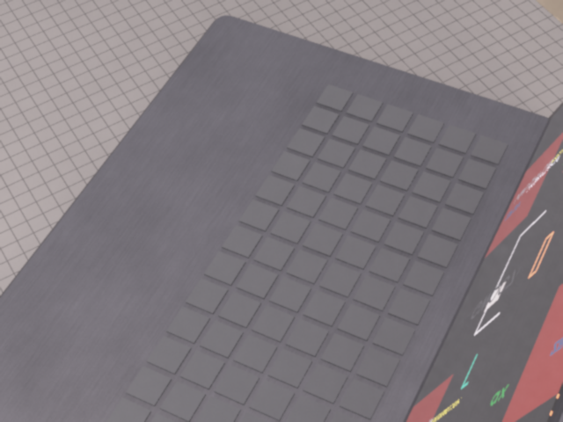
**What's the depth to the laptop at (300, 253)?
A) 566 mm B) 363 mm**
A

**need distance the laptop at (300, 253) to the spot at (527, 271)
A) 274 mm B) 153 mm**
B

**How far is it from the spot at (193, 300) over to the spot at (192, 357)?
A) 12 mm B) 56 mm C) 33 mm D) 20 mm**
C

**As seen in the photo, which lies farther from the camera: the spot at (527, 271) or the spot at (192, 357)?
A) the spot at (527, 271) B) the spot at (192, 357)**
B

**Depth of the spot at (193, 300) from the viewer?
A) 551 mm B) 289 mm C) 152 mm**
A

